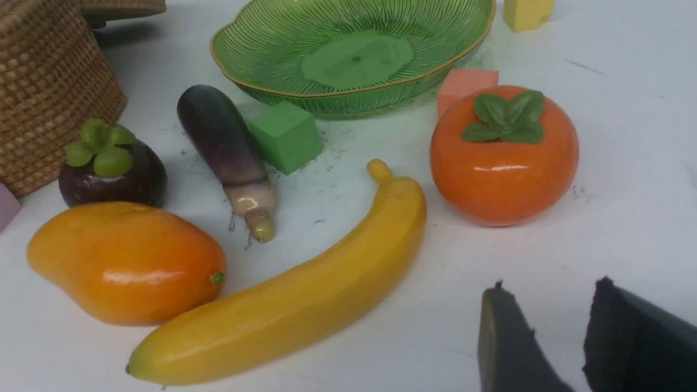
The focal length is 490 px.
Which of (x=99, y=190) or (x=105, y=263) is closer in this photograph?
(x=105, y=263)

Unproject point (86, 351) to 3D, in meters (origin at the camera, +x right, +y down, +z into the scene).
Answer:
(-0.150, 0.081, 0.273)

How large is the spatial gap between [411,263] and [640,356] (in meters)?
0.18

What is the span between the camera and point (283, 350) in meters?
0.23

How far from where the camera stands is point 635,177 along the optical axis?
12.14 inches

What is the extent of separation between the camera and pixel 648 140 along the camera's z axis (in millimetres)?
331

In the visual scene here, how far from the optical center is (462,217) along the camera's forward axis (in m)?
0.31

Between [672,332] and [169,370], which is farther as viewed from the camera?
[169,370]

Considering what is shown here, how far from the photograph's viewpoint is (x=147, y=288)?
236 mm

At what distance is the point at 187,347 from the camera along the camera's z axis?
221mm

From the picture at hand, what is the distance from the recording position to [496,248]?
284mm

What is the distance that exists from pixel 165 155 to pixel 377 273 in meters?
0.24

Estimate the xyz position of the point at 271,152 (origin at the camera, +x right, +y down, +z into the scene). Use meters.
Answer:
(-0.063, -0.038, 0.355)

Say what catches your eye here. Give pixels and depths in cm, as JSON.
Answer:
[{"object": "banana", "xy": [293, 300], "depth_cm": 22.9}]

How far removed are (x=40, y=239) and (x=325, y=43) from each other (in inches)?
12.93

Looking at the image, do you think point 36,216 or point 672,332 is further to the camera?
point 36,216

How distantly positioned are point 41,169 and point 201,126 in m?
0.14

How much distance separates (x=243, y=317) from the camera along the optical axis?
225mm
